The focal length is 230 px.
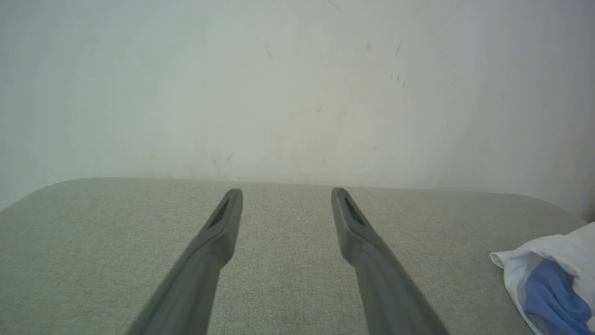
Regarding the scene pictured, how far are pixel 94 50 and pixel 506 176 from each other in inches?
42.40

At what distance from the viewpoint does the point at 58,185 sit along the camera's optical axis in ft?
1.281

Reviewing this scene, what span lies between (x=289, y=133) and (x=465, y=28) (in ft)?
1.434

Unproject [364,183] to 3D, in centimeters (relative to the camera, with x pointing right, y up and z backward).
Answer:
(18.5, -6.2, -61.9)

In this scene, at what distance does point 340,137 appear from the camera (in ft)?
1.818

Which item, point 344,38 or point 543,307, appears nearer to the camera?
point 543,307

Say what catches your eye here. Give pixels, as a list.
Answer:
- garment (552, 274)

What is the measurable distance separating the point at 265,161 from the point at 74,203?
35.2 centimetres

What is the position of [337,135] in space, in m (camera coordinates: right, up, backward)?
(0.099, 0.061, -0.551)

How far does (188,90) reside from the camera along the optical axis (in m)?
0.477

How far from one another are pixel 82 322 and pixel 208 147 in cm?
39.8

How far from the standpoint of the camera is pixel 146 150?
20.77 inches

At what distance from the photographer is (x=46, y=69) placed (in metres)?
0.432

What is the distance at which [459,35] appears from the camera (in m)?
0.474

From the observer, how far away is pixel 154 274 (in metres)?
0.222

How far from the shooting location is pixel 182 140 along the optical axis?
524mm

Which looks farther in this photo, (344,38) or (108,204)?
(344,38)

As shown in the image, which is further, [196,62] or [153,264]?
[196,62]
